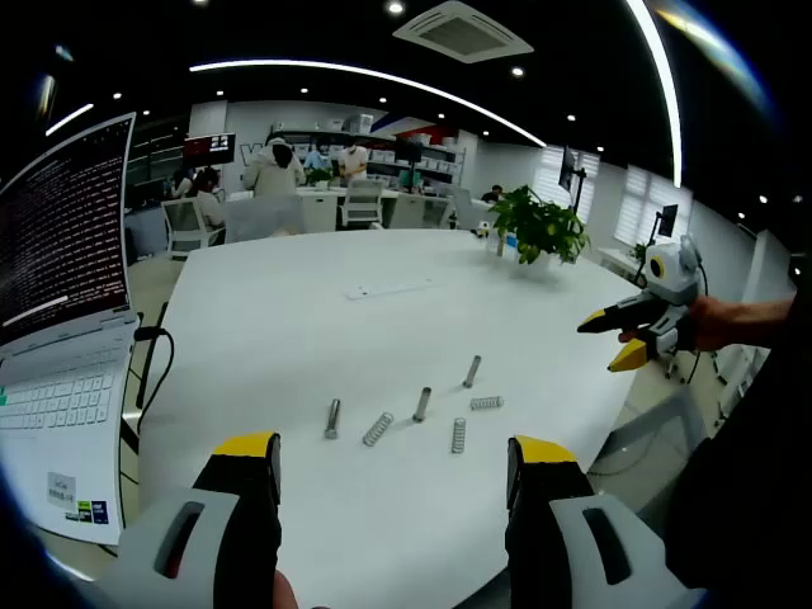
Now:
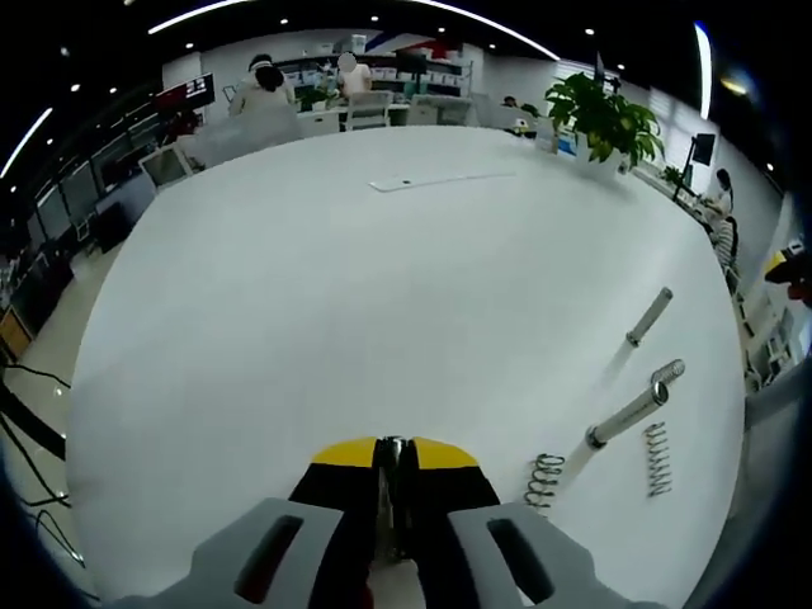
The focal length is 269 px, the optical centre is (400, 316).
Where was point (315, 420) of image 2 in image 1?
[304, 394]
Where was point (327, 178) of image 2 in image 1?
[320, 282]
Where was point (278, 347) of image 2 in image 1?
[292, 368]
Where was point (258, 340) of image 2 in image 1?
[283, 365]
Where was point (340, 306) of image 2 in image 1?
[319, 357]
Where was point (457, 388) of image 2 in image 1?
[359, 390]
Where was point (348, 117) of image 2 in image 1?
[345, 201]
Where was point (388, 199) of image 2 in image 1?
[352, 304]
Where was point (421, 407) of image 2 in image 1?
[344, 394]
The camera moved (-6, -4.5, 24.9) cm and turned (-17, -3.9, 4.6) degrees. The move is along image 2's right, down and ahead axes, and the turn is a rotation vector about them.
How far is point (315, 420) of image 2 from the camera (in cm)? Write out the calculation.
Match in image 1: (304, 394)
Lens distortion: too large to triangulate
Depth: about 13.1 cm
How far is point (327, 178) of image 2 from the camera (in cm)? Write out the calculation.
Match in image 1: (320, 282)
Lens distortion: too large to triangulate
Depth: about 38.1 cm
